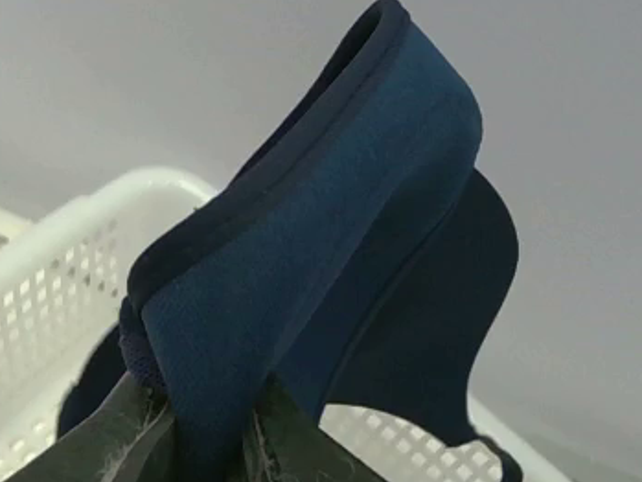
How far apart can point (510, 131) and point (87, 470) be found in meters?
0.333

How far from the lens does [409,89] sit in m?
0.141

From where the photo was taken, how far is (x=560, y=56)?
356 millimetres

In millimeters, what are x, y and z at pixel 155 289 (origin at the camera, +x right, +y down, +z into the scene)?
(-22, 7, 106)

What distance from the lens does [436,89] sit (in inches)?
5.71

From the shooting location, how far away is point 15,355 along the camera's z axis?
0.405m

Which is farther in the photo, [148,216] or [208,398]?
[148,216]

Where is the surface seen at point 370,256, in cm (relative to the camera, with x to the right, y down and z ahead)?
(0.9, 0.3, 15.1)

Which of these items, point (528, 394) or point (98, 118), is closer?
point (98, 118)

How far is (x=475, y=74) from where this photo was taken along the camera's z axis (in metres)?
0.370

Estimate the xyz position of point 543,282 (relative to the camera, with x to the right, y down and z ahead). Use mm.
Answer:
(120, 23, 457)

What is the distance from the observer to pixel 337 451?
95 mm

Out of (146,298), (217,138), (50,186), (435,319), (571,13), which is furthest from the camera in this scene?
(50,186)

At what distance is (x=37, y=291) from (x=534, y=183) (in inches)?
10.01

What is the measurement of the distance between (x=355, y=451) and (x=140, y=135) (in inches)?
8.44

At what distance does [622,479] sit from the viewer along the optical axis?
57.0cm

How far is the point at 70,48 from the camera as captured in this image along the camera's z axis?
15.98 inches

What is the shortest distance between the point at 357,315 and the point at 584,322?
0.347 metres

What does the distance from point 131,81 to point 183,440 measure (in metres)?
0.339

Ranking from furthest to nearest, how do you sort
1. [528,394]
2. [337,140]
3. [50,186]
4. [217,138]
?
1. [528,394]
2. [50,186]
3. [217,138]
4. [337,140]

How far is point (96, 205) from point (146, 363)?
317 millimetres

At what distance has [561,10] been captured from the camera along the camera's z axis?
0.340 metres
